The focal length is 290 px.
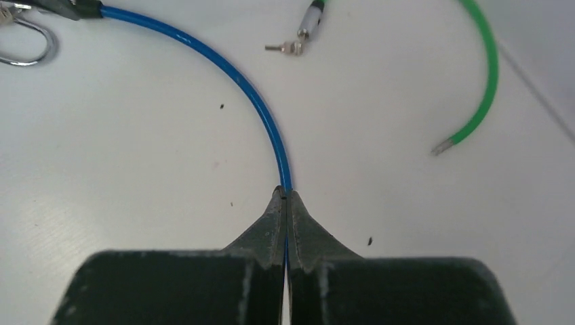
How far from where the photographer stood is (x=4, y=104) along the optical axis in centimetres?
29.9

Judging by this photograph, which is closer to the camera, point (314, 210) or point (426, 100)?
point (314, 210)

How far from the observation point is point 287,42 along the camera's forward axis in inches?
14.76

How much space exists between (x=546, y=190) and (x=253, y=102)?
0.416 meters

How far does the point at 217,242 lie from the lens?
306mm

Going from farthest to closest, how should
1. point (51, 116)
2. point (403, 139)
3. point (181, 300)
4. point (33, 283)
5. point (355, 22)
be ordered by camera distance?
point (355, 22)
point (403, 139)
point (51, 116)
point (33, 283)
point (181, 300)

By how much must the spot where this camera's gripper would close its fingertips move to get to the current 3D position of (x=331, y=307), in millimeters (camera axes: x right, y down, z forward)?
(6, 0, -117)

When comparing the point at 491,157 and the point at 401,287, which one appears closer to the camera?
the point at 401,287

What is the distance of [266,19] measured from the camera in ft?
1.241

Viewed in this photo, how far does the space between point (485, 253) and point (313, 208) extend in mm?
227

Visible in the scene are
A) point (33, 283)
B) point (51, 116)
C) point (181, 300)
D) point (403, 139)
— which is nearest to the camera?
point (181, 300)

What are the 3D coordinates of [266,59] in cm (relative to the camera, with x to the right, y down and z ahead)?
(-3.0, -13.0, 36.5)

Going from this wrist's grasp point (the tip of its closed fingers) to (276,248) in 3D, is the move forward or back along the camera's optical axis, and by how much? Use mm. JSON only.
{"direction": "back", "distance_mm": 71}

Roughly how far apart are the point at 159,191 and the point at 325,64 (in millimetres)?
252

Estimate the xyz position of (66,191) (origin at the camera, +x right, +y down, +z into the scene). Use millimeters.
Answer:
(-225, 29, 291)

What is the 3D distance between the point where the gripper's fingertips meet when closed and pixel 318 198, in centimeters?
19.2

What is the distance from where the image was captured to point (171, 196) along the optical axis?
30.8cm

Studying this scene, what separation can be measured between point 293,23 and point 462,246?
35.6 cm

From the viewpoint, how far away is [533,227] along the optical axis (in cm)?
38.2

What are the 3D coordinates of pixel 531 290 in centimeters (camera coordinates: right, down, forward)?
(30.1, 15.9, 36.0)

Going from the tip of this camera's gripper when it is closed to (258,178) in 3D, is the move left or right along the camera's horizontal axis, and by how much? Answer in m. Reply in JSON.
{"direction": "left", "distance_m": 0.034}

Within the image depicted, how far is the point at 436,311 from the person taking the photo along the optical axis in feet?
0.100

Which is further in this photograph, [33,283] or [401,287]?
[33,283]

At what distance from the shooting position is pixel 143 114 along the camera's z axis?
322mm

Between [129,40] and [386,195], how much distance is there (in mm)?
355

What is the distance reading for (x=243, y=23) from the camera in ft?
1.218

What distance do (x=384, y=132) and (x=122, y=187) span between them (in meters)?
0.310
